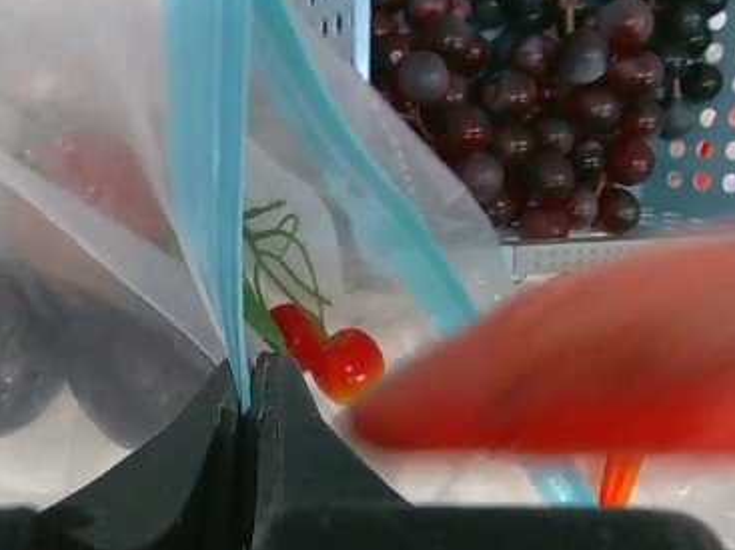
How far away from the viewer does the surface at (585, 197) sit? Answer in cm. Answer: Depth: 33.2 centimeters.
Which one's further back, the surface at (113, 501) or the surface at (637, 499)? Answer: The surface at (637, 499), it's more distant.
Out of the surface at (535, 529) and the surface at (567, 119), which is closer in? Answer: The closer one is the surface at (535, 529).
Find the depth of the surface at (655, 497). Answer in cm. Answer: 46.5 centimeters.
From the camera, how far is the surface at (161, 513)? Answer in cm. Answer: The surface at (161, 513) sits about 7.4 centimeters away.
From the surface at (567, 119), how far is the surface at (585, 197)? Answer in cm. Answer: Roughly 3.3 centimeters in a straight line.
